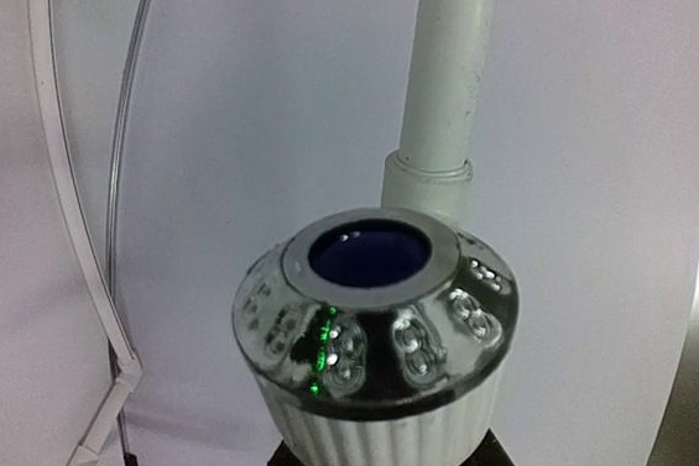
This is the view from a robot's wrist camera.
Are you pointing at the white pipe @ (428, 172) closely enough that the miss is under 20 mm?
No.
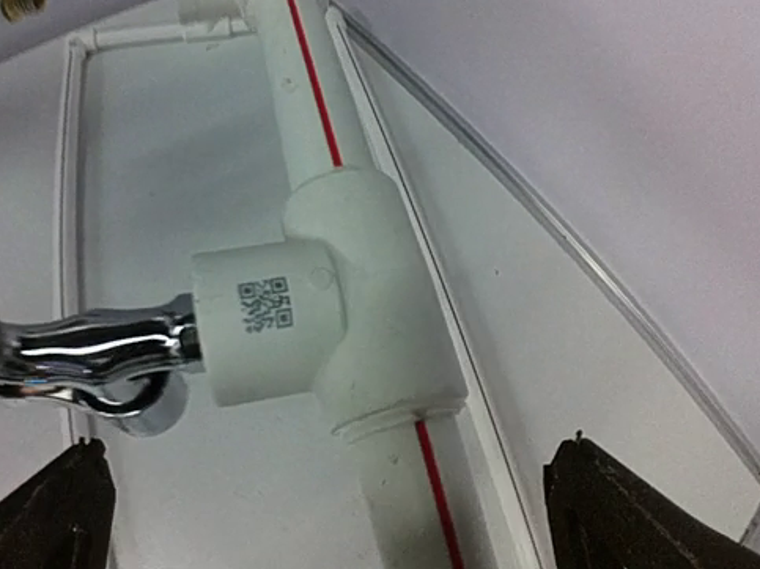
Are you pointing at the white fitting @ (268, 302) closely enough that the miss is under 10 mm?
No.
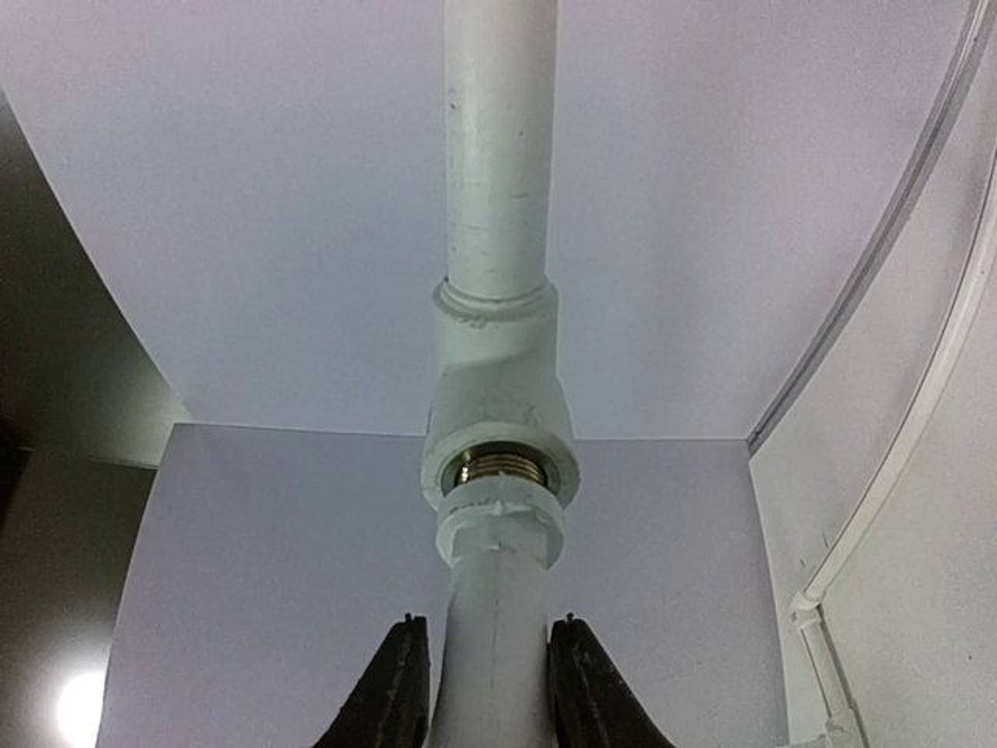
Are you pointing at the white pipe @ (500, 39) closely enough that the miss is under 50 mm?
No.
